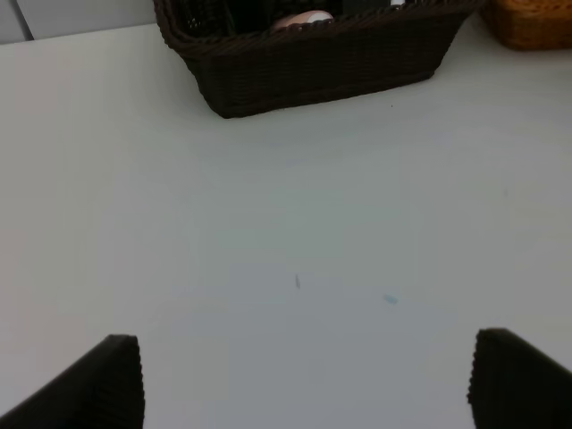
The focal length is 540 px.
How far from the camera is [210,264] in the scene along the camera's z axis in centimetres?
40.0

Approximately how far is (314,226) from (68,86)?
1.006 feet

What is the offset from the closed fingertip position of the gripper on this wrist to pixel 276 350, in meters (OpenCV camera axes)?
(-0.013, 0.056, 0.227)

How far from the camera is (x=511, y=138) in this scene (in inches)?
19.09

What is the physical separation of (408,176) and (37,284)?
299 millimetres

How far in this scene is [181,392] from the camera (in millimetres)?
333

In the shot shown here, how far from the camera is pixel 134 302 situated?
37.9cm

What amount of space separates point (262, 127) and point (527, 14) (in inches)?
11.37

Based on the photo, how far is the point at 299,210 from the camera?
0.434m

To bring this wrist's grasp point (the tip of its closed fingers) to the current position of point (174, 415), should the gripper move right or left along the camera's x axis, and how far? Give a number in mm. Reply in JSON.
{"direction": "left", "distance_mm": 72}

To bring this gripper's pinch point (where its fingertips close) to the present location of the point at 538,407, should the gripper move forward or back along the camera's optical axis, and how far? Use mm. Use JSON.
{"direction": "back", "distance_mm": 30}

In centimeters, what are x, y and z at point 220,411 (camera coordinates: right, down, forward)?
(-4.2, 11.5, 32.5)

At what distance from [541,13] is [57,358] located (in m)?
0.527

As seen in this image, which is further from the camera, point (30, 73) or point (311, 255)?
point (30, 73)

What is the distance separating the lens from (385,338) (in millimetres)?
355

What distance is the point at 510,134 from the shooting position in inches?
19.23

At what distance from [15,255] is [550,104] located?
48.2cm

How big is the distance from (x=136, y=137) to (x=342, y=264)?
23.3 cm

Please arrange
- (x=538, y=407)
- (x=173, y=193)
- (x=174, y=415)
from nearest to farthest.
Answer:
(x=538, y=407), (x=174, y=415), (x=173, y=193)

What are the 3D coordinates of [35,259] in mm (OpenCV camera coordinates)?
(-190, 31, 406)

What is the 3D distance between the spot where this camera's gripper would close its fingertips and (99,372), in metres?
0.045

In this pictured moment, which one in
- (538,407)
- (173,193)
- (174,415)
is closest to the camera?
(538,407)

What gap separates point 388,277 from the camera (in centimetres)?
38.7

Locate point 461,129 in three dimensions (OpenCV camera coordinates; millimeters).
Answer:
(155, -80, 494)

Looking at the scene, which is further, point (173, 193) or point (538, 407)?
point (173, 193)

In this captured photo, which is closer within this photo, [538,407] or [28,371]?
[538,407]

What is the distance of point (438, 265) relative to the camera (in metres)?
0.393
